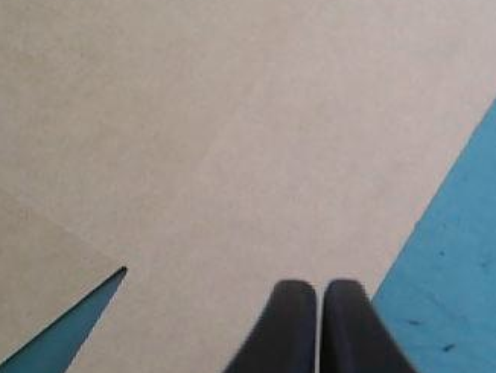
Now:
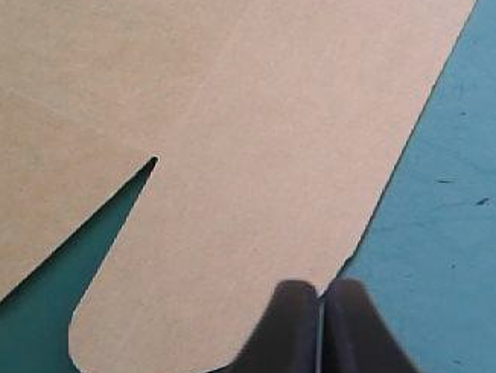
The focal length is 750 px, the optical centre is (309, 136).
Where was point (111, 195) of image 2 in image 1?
[75, 303]
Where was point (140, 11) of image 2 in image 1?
[124, 93]
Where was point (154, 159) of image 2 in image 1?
[124, 268]
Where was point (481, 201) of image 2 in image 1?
[446, 347]
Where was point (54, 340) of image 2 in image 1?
out of view
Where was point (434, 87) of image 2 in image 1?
[419, 225]
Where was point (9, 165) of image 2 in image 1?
out of view
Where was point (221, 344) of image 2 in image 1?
out of view
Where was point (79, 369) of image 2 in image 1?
out of view
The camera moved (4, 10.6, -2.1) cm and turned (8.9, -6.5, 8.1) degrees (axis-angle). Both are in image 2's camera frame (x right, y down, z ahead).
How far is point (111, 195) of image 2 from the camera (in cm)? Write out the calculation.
Match in image 1: (75, 303)
Lens distortion: small
Without the rotation = (75, 303) rotated by (-8.9, 6.5, -8.1) degrees = (191, 451)
Parallax in y = 451 - 195 = 256 px
Pixels from centre = 451 - 136 = 315 px
Depth = (focal length × move down - pixels from centre × move ahead) / parallax = (750 × 10.6 - 315 × (-2.1)) / 256 = (7950 - (-661.5)) / 256 = 8611.5 / 256 = 33.6 cm
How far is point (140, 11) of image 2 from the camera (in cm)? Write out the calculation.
Match in image 1: (124, 93)
Lens distortion: small
Without the rotation = (124, 93) rotated by (-8.9, 6.5, -8.1) degrees = (215, 229)
Parallax in y = 229 - 11 = 218 px
Pixels from centre = 229 - 136 = 93 px
Depth = (focal length × move down - pixels from centre × move ahead) / parallax = (750 × 10.6 - 93 × (-2.1)) / 218 = (7950 - (-195.3)) / 218 = 8145.3 / 218 = 37.4 cm
